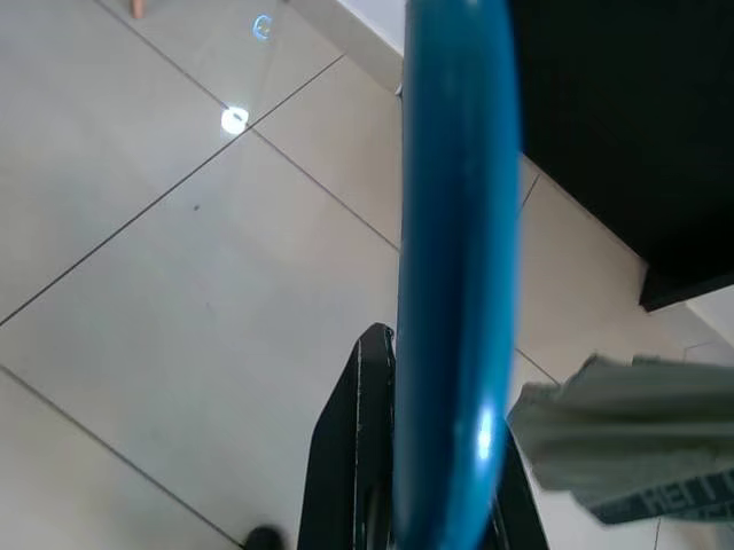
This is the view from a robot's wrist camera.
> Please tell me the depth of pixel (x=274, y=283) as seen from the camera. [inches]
I'd estimate 33.6 inches.
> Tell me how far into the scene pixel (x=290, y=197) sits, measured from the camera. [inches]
That's 36.5 inches.
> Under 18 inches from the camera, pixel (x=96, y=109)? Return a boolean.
false
